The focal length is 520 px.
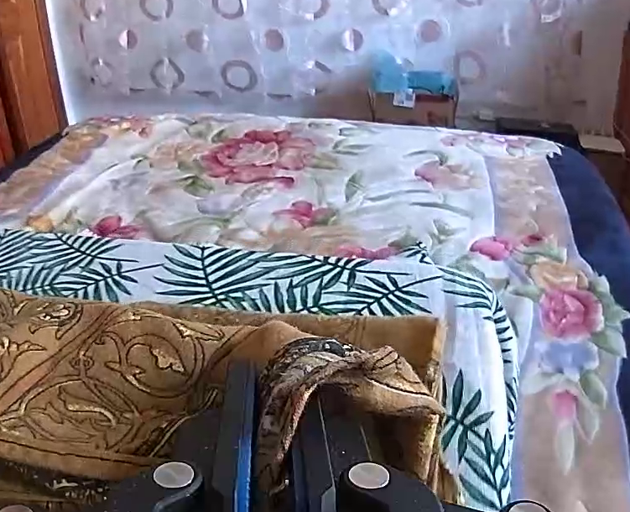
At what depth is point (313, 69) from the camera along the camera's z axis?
1908 mm

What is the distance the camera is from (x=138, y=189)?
1055mm

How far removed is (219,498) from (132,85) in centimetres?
225.3

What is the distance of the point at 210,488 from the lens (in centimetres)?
7.5

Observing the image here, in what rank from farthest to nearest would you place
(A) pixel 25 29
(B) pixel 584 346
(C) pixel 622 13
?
1. (A) pixel 25 29
2. (C) pixel 622 13
3. (B) pixel 584 346

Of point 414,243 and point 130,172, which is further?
point 130,172

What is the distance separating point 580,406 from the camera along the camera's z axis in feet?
1.75

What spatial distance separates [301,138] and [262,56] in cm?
82.0

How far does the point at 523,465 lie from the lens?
1.564 ft

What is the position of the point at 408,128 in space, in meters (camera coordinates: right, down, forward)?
(0.245, -0.330, 1.321)

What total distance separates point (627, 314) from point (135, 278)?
682 mm

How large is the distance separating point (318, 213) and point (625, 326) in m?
0.57

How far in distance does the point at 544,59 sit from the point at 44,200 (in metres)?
1.67

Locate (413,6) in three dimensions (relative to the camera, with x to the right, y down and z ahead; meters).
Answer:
(0.371, -0.898, 1.725)

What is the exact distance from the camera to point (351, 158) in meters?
1.16

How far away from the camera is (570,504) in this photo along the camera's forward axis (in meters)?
0.43

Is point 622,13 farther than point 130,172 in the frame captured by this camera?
Yes

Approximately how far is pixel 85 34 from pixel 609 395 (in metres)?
2.24

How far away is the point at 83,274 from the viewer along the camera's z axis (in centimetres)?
32.5

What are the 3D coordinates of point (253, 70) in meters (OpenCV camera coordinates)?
(-0.230, -0.722, 1.946)

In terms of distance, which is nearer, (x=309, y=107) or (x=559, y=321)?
(x=559, y=321)

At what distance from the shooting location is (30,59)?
1864 mm

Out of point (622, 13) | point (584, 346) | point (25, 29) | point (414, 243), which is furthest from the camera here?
point (25, 29)
